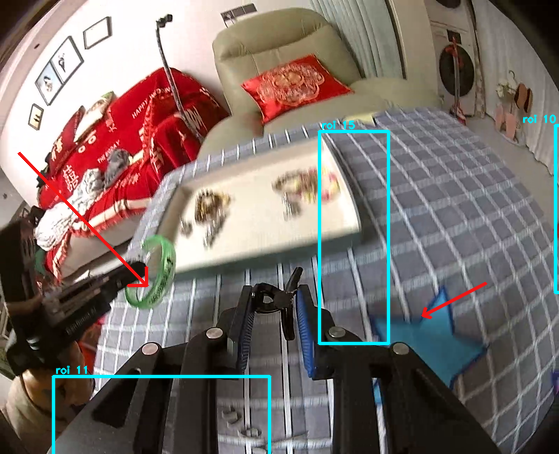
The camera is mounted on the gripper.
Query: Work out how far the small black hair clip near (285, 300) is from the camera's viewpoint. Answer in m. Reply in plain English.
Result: The distance from the camera to the small black hair clip near (285, 300) is 0.119m.
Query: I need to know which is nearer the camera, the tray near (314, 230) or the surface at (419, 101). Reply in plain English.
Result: Of the surface at (419, 101) and the tray near (314, 230), the one nearer the lens is the tray near (314, 230).
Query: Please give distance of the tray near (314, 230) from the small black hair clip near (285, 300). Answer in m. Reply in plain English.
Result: Straight-line distance, the tray near (314, 230) to the small black hair clip near (285, 300): 0.145m.
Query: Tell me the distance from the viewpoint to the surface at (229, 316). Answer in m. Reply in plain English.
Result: Measured from the camera, the surface at (229, 316) is 0.094m away.
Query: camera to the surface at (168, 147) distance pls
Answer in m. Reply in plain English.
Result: Seen from the camera, the surface at (168, 147) lies at a depth of 0.804m.
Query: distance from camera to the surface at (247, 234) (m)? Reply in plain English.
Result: The surface at (247, 234) lies at roughly 0.281m from the camera.
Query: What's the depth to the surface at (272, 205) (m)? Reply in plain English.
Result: The surface at (272, 205) lies at roughly 0.298m from the camera.
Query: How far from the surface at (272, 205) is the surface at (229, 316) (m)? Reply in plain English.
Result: The segment joining the surface at (229, 316) and the surface at (272, 205) has a length of 0.221m.
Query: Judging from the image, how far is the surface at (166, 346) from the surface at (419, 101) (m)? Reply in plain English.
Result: The estimated distance from the surface at (419, 101) to the surface at (166, 346) is 0.951m.
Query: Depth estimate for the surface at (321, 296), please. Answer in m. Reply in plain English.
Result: The estimated depth of the surface at (321, 296) from the camera is 0.201m.
